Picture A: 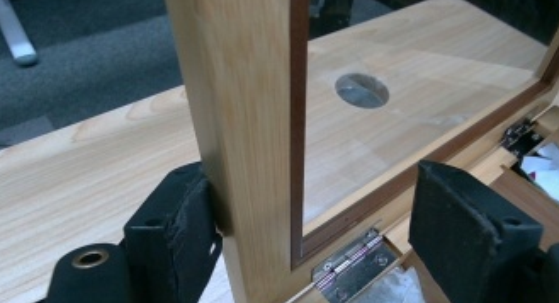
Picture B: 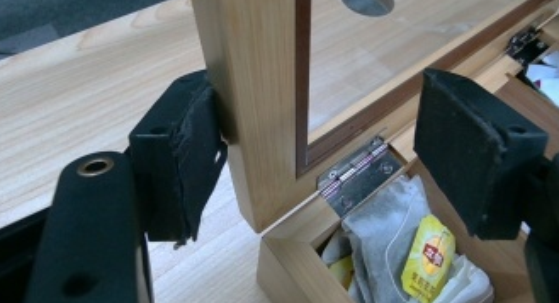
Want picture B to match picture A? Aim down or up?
up
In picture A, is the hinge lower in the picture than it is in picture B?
yes
